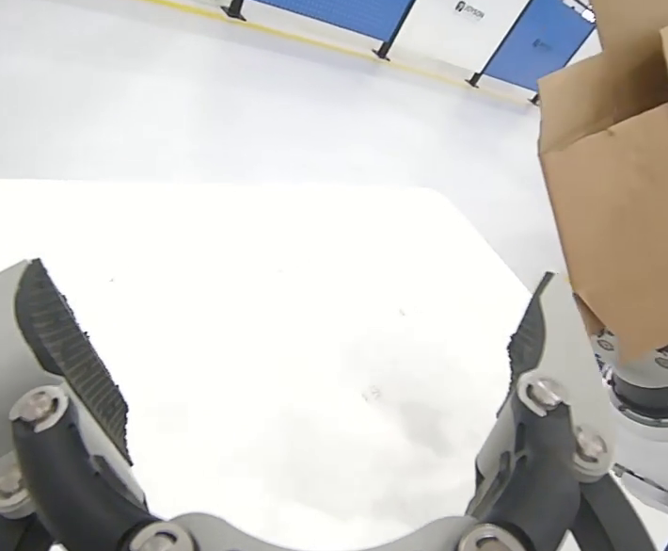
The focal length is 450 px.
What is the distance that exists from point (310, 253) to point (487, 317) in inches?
10.60

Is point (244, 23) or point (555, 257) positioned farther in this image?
point (244, 23)

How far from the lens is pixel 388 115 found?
2.943m

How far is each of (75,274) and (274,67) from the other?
258.4 cm

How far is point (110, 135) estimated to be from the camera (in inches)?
62.31

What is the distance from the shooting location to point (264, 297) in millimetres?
464

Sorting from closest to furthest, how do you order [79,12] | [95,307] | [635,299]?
[635,299] → [95,307] → [79,12]

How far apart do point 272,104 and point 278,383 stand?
2.162 m

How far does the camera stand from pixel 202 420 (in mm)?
347

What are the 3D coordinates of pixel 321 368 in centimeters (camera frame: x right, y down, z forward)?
(-1.2, 9.0, 43.9)

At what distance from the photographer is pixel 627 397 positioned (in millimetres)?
338

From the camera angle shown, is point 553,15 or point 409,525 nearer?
point 409,525

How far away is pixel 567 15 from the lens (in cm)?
424.1

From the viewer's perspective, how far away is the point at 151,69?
1.993m

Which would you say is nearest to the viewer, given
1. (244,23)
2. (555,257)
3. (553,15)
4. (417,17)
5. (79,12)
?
(79,12)

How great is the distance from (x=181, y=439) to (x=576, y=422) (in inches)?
12.06

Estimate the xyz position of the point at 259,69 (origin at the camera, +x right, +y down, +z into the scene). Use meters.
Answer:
(-0.427, -1.179, 2.522)

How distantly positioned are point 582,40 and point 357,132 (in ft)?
11.760

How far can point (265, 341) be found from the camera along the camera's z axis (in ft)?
1.404

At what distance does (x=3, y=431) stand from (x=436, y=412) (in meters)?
0.441

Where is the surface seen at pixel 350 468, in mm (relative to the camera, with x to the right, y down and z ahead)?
(14, 163, 382)

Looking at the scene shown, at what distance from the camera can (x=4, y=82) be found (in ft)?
4.889
